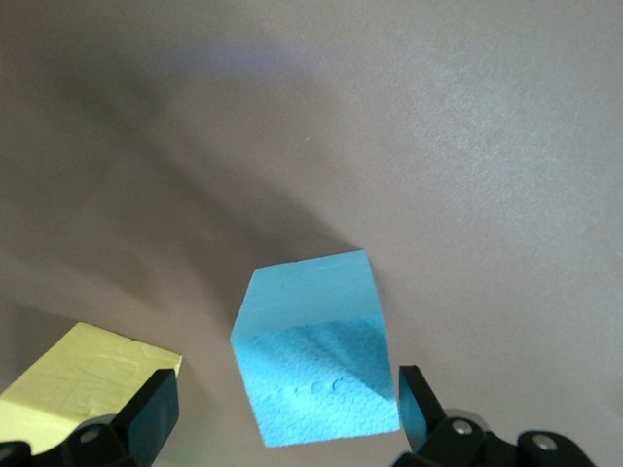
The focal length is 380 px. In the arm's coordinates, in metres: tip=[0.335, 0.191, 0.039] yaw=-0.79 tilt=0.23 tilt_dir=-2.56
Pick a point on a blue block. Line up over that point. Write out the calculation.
Blue block: pixel (310, 338)
Going straight down, the gripper lands at: (288, 372)
Error right in the image ≈ 0.010 m
Error up in the image ≈ 0.028 m
Image right, in the arm's axes = (cos(yaw), sin(yaw)) = (cos(-0.79), sin(-0.79)) = (0.704, -0.710)
Image up, in the arm's axes = (-sin(yaw), cos(yaw)) = (0.710, 0.704)
Move = error right × image right + error up × image up = 0.010 × (0.704, -0.710) + 0.028 × (0.710, 0.704) = (0.027, 0.013) m
New position = tip + move = (0.335, 0.191) + (0.027, 0.013) = (0.362, 0.204) m
Length of the move = √(0.027² + 0.013²) = 0.030 m
Lined up already (within 0.02 m)? 0.030 ≥ 0.02, so no
